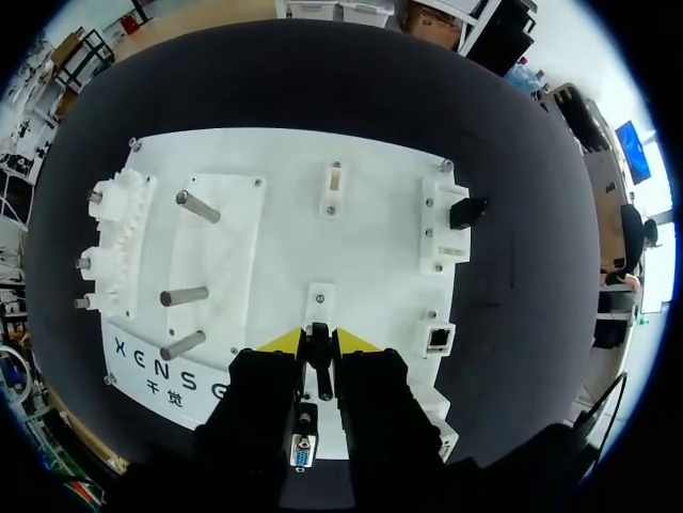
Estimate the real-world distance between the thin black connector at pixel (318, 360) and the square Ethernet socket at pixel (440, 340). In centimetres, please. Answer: Approximately 8.2 cm.
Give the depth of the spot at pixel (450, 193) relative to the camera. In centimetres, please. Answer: Estimated at 13.0 cm.
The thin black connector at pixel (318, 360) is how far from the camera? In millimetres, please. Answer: Maybe 90 mm.
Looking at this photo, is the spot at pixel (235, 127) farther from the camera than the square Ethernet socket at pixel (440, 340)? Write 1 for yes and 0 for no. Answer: 1
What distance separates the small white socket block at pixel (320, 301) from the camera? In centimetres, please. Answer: Roughly 13.7 cm from the viewpoint.
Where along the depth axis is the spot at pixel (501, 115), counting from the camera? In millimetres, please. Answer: 181 mm from the camera.
